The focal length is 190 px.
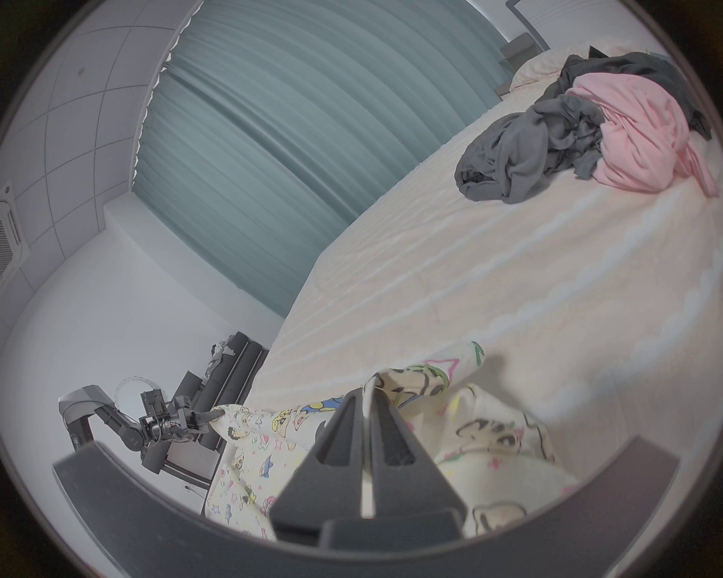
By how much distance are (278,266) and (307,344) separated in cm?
164.4

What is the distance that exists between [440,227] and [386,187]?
3.685 ft

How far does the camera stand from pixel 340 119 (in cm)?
100.8

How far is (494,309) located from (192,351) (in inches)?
100.95

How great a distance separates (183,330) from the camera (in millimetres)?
1672

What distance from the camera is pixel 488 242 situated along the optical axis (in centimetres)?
21.4

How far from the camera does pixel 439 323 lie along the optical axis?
0.656 feet

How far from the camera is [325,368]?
31.8 centimetres

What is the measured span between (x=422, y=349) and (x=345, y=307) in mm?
250

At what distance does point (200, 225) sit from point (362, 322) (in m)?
2.260

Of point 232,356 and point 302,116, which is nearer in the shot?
point 302,116

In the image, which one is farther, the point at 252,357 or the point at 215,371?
the point at 252,357

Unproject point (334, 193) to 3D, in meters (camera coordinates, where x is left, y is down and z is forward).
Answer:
(0.197, -0.714, 1.347)

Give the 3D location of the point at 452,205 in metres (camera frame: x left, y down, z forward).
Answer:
(-0.179, -0.165, 0.343)

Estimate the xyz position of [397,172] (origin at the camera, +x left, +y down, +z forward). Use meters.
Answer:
(-0.247, -0.794, 1.193)

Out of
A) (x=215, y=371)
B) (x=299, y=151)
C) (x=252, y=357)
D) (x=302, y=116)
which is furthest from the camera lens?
(x=252, y=357)

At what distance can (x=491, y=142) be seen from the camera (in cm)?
18.7

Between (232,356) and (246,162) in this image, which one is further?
(232,356)

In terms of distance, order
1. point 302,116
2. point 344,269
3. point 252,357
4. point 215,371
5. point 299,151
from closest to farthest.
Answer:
point 344,269
point 302,116
point 299,151
point 215,371
point 252,357

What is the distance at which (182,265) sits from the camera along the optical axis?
168.6 centimetres

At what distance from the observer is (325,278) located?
74.6 centimetres

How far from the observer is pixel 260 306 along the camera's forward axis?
2241 millimetres

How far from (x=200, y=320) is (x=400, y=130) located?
2623mm
